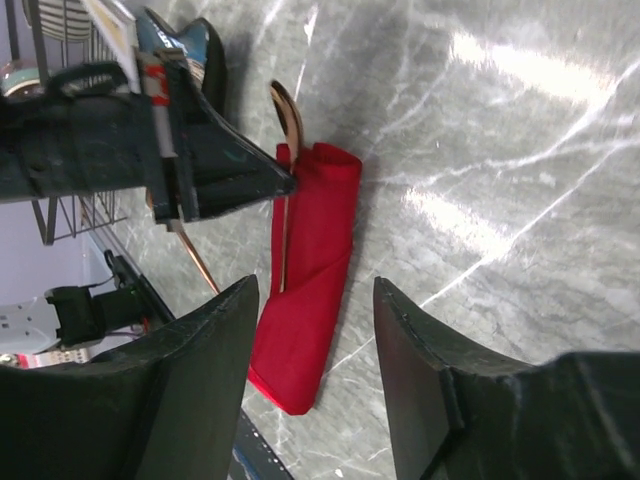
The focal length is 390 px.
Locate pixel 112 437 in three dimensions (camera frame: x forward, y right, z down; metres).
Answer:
(0.056, -0.031, 0.029)

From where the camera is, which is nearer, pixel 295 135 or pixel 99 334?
pixel 295 135

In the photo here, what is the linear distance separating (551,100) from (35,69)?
674 millimetres

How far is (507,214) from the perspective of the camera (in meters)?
0.220

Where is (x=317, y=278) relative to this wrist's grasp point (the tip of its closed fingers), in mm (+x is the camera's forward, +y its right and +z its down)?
(155, -2, 13)

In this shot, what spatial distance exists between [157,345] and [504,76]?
21.1cm

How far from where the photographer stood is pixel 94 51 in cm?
57.4

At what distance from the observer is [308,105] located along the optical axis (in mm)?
312

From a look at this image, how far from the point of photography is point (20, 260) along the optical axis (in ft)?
2.541

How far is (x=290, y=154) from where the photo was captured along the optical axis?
0.967 feet

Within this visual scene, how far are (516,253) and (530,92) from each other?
0.086 meters

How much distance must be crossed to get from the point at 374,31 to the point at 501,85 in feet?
0.316

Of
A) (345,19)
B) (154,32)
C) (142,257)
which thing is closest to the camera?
(345,19)

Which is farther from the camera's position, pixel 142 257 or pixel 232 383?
pixel 142 257

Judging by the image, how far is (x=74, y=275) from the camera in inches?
34.16

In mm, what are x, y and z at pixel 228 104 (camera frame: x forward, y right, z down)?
(386, -97, -131)

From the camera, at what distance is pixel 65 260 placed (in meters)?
0.836

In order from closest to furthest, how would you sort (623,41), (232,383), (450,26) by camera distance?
(232,383), (623,41), (450,26)

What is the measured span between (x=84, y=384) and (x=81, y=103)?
0.701ft

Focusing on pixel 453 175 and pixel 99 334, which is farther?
pixel 99 334

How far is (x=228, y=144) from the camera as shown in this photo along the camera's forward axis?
9.94 inches

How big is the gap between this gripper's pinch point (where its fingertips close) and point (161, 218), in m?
0.127

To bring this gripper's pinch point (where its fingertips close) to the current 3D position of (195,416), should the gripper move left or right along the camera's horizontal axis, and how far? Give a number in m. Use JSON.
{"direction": "left", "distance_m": 0.022}

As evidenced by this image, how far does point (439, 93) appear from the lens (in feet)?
0.770

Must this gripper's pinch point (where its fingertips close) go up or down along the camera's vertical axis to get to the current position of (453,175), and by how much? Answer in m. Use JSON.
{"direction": "up", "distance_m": 0.056}

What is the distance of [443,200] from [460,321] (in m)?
0.078

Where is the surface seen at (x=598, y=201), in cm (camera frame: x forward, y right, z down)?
(18.8, 13.1, -1.8)
